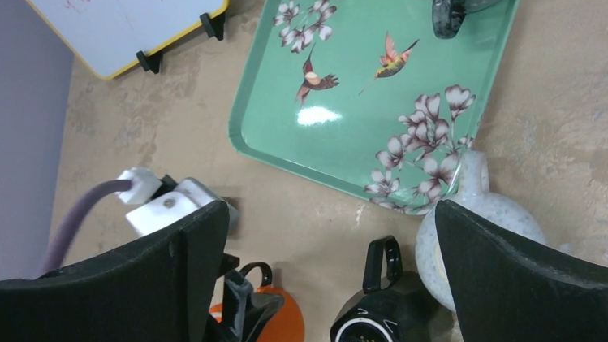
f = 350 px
Q: In a top-bottom mirrored copy of this photo, which side shows the white speckled mug near column 489, row 205, left or right?
A: Right.
Q: In a mirrored, selfie-style preview of this shot, which way from the white speckled mug near column 489, row 205 is the black mug near column 392, row 323: left or right?
A: Right.
